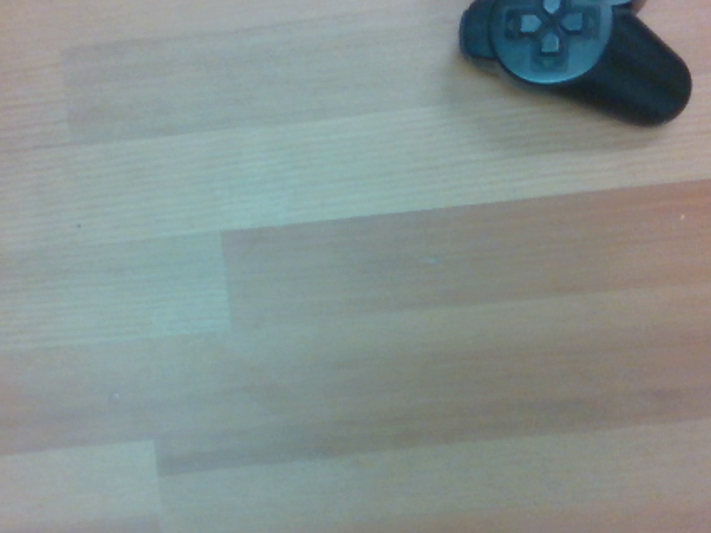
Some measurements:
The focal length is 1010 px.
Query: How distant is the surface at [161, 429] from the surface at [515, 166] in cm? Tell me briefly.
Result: approx 18.9 centimeters
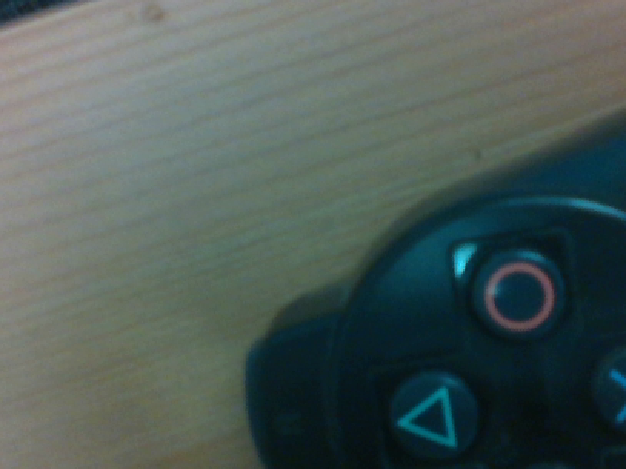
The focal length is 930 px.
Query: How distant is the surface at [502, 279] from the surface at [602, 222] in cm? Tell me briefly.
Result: approx 1.3 centimeters
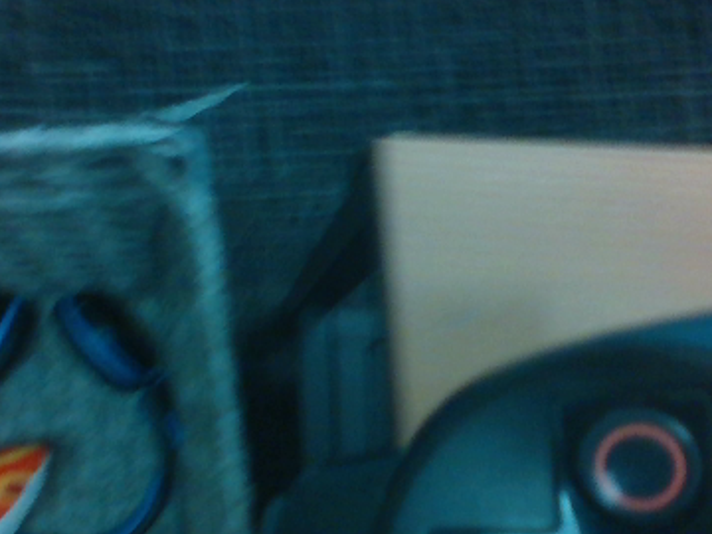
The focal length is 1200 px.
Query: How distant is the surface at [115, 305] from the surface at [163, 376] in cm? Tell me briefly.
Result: approx 4.8 centimeters
